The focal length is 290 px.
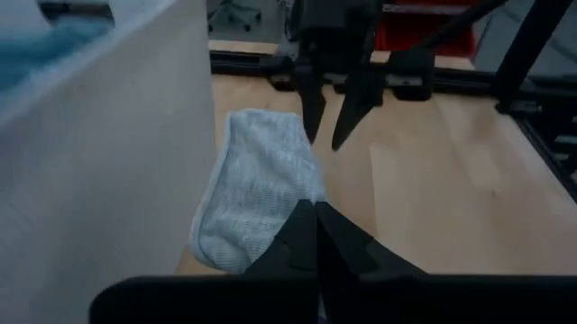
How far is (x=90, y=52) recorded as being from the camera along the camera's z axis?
0.486 feet

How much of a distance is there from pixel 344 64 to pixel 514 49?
0.40m

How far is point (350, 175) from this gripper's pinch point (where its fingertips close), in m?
0.29

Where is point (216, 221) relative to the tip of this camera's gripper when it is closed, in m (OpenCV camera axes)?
(-0.038, 0.002, 0.001)

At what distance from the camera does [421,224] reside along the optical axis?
0.33 meters

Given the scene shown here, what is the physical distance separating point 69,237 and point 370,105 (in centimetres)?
27.7

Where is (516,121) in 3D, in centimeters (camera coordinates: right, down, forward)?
(38.2, -7.5, 49.0)

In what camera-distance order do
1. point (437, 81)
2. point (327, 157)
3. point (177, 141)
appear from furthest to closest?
point (437, 81), point (327, 157), point (177, 141)

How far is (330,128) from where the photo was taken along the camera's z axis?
466 millimetres

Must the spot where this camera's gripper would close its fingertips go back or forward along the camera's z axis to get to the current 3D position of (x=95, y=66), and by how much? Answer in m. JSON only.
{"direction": "forward", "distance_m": 0.041}

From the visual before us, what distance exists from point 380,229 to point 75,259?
275mm

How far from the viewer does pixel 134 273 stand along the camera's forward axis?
21.8 centimetres

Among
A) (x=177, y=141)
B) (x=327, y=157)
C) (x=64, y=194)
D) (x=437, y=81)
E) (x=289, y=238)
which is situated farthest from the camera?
(x=437, y=81)

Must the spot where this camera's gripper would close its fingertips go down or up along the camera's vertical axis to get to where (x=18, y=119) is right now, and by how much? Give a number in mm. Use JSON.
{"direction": "up", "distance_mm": 37}

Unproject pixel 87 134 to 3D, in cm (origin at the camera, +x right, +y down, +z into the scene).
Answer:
(-10.7, -1.6, 15.2)

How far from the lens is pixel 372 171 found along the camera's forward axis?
39.4 cm

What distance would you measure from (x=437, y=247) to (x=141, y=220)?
0.940 feet

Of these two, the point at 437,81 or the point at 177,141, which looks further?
the point at 437,81

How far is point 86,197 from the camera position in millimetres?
158

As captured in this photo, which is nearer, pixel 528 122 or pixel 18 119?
pixel 18 119

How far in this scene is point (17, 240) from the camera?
0.402 feet

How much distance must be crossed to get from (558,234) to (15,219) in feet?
1.52

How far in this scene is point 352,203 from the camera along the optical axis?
0.35 metres

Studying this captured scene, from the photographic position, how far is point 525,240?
0.32 m

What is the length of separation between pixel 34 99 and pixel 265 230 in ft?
0.37

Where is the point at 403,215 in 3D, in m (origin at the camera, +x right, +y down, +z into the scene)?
(0.131, 0.059, 0.339)

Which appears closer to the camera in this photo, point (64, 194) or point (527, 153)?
point (64, 194)
